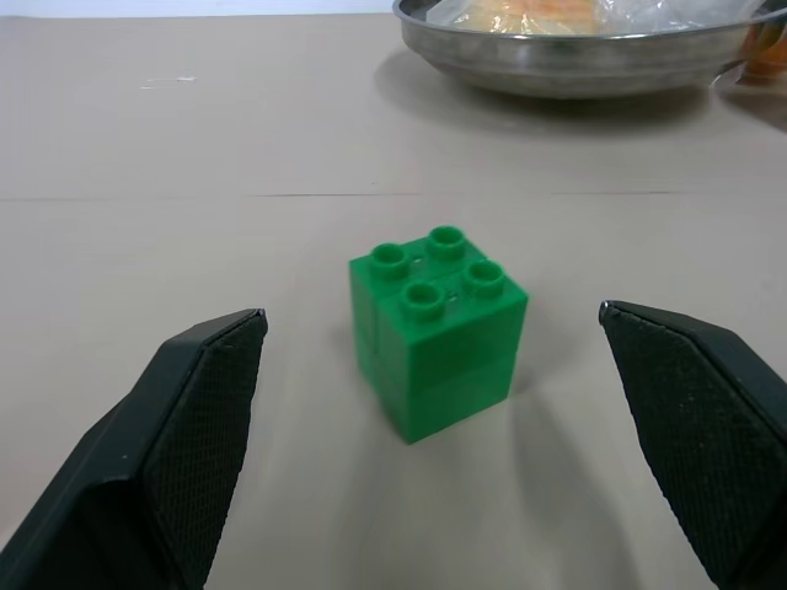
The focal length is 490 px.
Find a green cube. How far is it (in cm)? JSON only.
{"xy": [435, 325], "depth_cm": 10.8}
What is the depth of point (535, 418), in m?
0.134
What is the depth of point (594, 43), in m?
0.214
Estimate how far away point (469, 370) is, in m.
0.119
